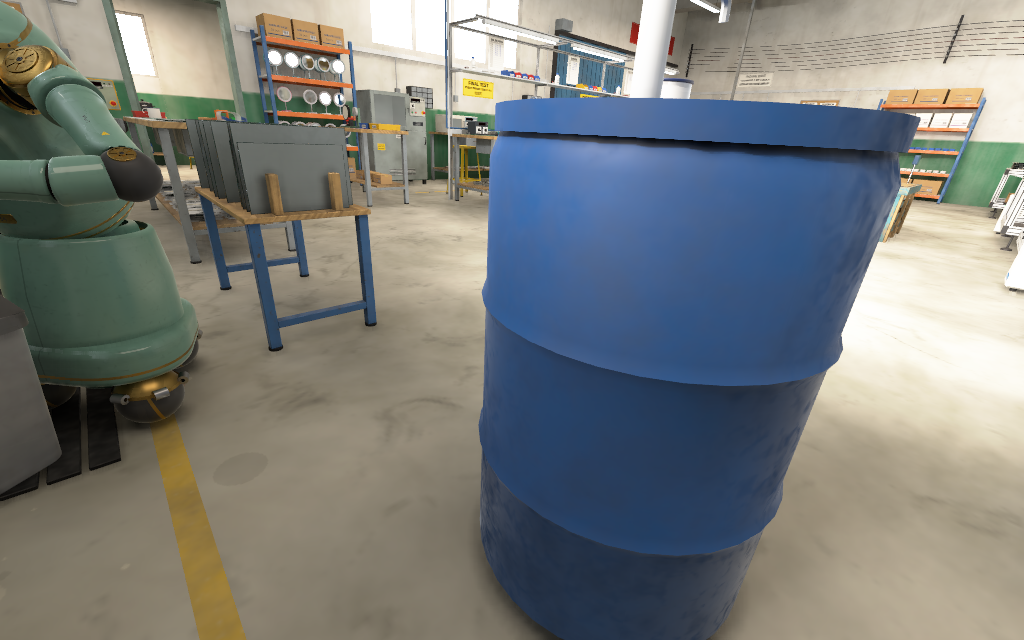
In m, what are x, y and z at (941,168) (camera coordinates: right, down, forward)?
(8.567, -3.022, 8.495)

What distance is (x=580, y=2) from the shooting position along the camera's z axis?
867.2cm

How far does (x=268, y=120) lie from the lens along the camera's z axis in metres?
5.679

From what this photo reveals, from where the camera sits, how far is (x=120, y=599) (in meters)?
0.795

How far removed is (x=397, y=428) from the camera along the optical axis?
4.221ft

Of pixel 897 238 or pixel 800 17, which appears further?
pixel 800 17

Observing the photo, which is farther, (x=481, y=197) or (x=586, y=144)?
(x=481, y=197)

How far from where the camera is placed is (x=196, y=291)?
2213 millimetres

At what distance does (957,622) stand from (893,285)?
9.524 ft

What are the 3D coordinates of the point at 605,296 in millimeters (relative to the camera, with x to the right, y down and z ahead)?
(107, -27, 488)

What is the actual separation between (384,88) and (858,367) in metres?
7.049

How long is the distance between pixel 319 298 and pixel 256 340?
19.64 inches

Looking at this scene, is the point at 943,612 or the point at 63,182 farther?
the point at 943,612

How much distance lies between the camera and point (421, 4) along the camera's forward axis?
21.917 ft

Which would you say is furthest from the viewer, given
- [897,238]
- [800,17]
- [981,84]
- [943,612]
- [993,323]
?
[800,17]

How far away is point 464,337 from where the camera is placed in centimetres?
187.8

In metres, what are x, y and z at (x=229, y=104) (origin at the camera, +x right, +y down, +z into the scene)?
(-5.310, -4.050, 8.005)

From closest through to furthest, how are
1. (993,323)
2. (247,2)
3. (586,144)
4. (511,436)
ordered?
(586,144) → (511,436) → (993,323) → (247,2)

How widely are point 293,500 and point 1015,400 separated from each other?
8.258 ft

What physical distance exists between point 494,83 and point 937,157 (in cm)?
891.2

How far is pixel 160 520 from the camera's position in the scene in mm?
954

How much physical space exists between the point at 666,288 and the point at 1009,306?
12.092 feet

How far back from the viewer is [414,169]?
676.0 cm
